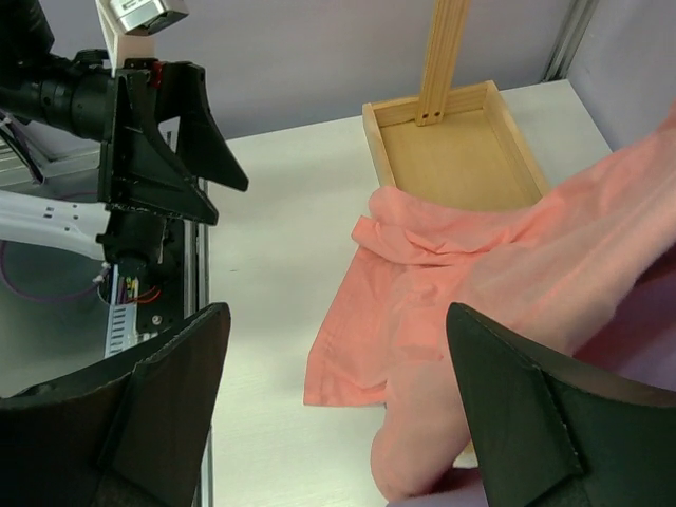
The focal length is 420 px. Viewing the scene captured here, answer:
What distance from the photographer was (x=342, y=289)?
2.052 ft

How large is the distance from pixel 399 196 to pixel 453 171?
13.6cm

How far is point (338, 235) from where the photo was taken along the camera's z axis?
0.673 metres

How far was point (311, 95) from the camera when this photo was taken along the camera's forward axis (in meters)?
0.785

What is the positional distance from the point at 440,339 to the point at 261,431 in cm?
26.5

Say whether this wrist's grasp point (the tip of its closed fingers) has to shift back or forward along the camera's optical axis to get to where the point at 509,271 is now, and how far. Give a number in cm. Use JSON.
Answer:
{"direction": "forward", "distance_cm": 22.0}

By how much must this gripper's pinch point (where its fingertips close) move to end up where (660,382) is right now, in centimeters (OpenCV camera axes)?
(12.1, 2.7, 0.3)

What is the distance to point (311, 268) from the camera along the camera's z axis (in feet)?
2.130

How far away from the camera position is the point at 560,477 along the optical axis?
0.239ft

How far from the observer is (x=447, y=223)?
2.020 feet

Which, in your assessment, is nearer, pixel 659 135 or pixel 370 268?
pixel 659 135

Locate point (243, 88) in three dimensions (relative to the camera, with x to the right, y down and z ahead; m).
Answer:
(-0.179, -0.308, 0.746)

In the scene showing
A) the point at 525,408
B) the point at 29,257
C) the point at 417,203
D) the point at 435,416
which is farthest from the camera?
the point at 29,257

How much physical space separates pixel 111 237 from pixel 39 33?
0.905ft

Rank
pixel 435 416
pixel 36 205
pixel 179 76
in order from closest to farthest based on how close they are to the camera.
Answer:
pixel 435 416 < pixel 179 76 < pixel 36 205

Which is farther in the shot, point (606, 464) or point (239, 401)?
point (239, 401)

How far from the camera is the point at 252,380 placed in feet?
1.892

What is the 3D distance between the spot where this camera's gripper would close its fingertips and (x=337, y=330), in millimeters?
455

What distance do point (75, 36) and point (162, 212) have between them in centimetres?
48.2

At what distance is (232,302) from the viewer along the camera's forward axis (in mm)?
634

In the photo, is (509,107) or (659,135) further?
(509,107)

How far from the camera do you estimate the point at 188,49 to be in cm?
66.5

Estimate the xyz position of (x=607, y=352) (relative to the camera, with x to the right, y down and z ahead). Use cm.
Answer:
(11.7, 4.1, 18.0)

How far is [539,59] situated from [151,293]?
0.821 meters

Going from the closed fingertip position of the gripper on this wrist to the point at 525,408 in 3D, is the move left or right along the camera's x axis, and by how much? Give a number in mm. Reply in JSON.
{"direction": "right", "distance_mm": 40}

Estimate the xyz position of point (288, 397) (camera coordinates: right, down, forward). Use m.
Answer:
(-0.072, 0.190, 0.562)

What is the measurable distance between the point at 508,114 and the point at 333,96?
0.321 meters
